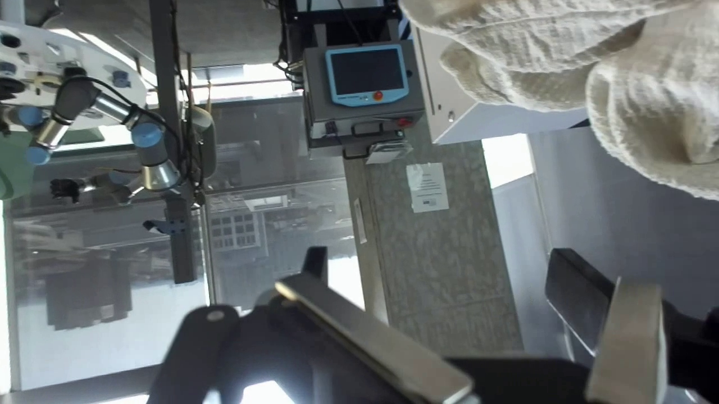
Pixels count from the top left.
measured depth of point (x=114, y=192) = 1.97 metres
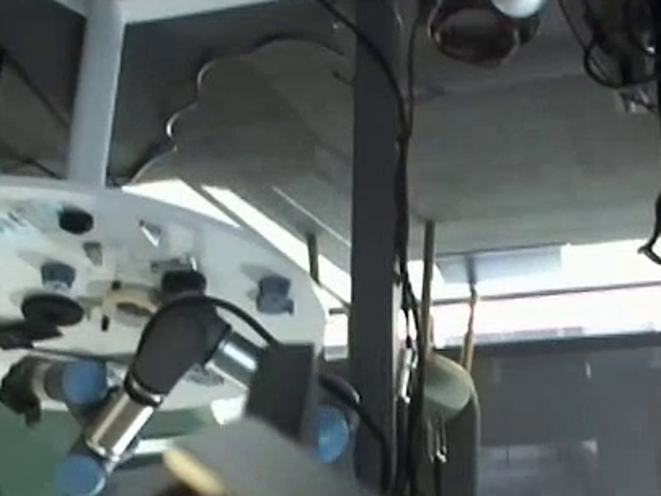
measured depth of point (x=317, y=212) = 3.51 metres
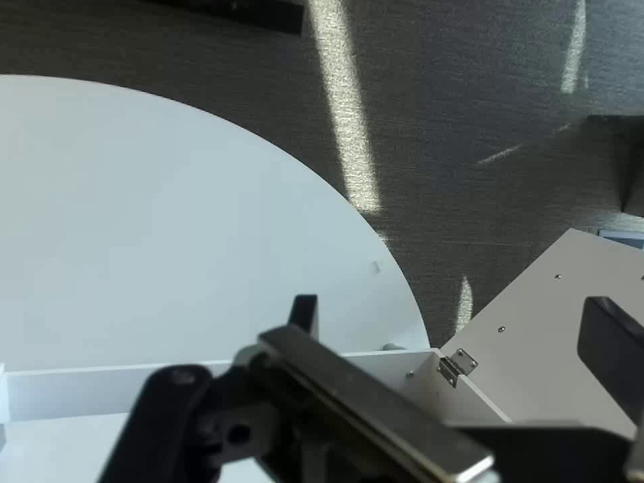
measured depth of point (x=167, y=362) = 0.63 metres
